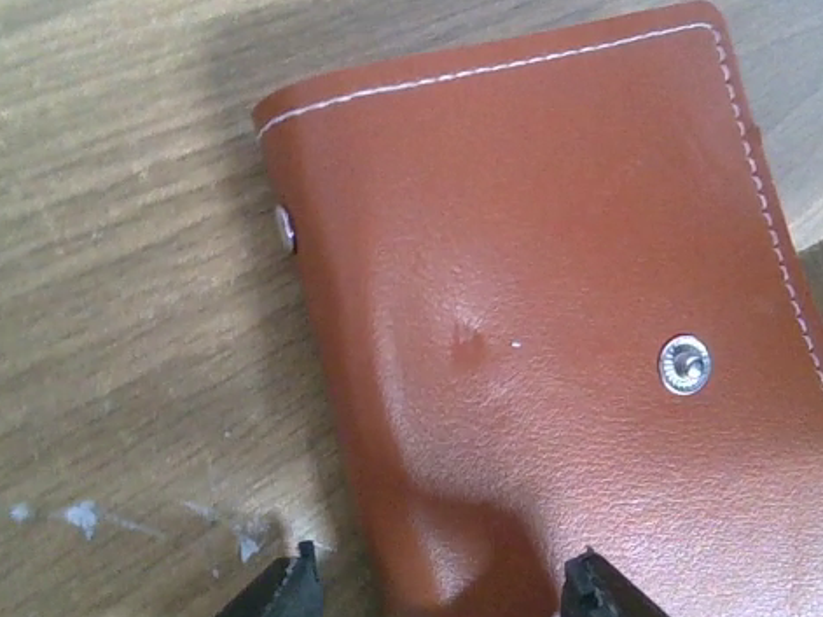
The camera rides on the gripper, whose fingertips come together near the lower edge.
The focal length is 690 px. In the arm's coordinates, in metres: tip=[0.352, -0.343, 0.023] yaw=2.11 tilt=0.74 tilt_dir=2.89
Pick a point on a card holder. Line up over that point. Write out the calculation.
Card holder: pixel (575, 327)
Going straight down, the gripper lands at: (437, 599)
Error right in the image ~ 0.018 m
Error up in the image ~ 0.038 m
Image right, in the arm's axes = (cos(yaw), sin(yaw)) = (cos(2.11), sin(2.11)) = (-0.513, 0.858)
Image up, in the arm's axes = (-sin(yaw), cos(yaw)) = (-0.858, -0.513)
Move = error right * image right + error up * image up = 0.018 * (-0.513, 0.858) + 0.038 * (-0.858, -0.513) = (-0.042, -0.004) m
New position = tip + move = (0.352, -0.343) + (-0.042, -0.004) = (0.310, -0.347) m
Distance to move = sqrt((-0.042)**2 + (-0.004)**2) = 0.042 m
Already lined up (within 0.02 m)? 0.042 >= 0.02, so no
